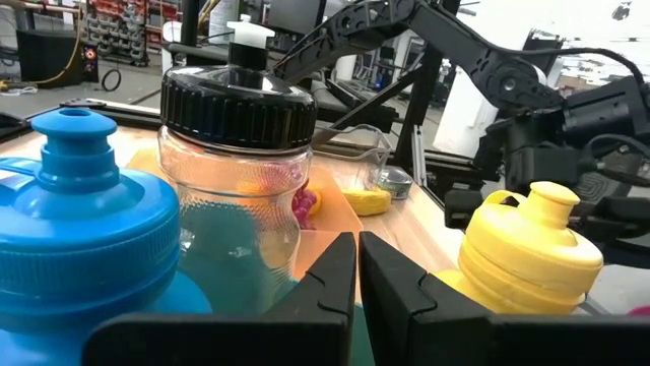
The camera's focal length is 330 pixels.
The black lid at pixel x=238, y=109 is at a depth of 0.122 m.
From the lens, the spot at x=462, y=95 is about 4.316 m away.
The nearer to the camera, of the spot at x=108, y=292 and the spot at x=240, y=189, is the spot at x=108, y=292.
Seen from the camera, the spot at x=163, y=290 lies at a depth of 0.100 m.
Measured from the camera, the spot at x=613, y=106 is 0.328 m away.
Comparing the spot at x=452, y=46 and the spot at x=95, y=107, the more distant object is the spot at x=95, y=107.
